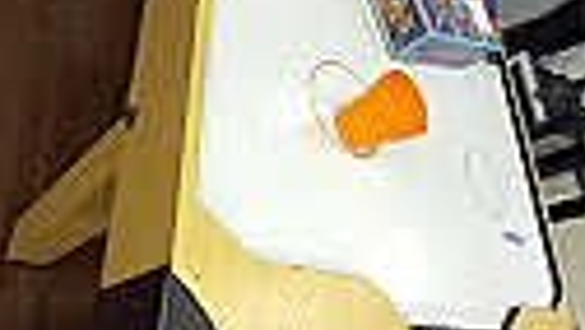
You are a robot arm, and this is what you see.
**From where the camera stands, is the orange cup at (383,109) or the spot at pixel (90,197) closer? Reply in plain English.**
The orange cup at (383,109) and the spot at pixel (90,197) differ in depth, and the closer of them is the orange cup at (383,109).

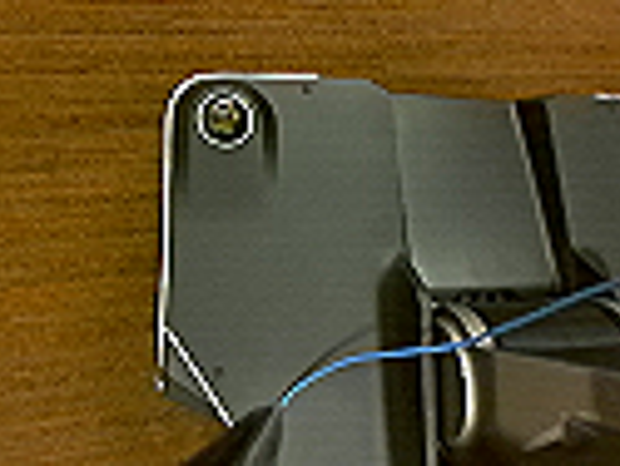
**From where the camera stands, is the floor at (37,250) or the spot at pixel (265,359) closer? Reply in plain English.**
The floor at (37,250) and the spot at pixel (265,359) differ in depth, and the closer of them is the spot at pixel (265,359).

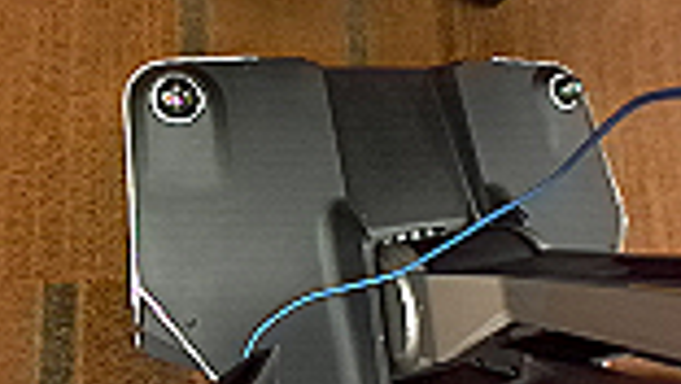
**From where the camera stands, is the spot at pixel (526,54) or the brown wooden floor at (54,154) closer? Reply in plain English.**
The spot at pixel (526,54) and the brown wooden floor at (54,154) differ in depth, and the closer of them is the brown wooden floor at (54,154).

